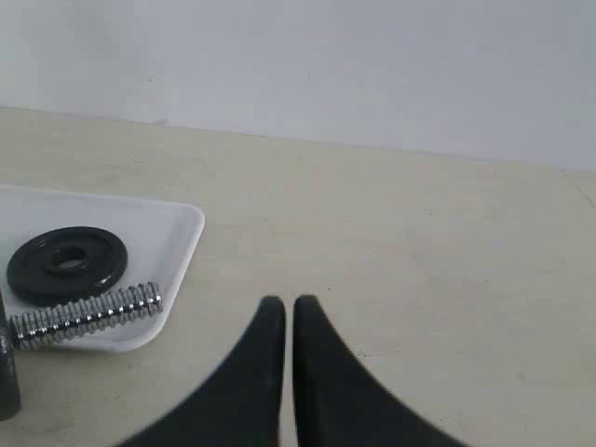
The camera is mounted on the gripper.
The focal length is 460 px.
Input: Would it be wrong to say the part of the white tray at pixel (160, 232) is in the left half of the picture?
Output: No
Input: To set a cup down right next to the round black metal plate at pixel (67, 264), which side of the image should it go on, right or left?
Output: Left
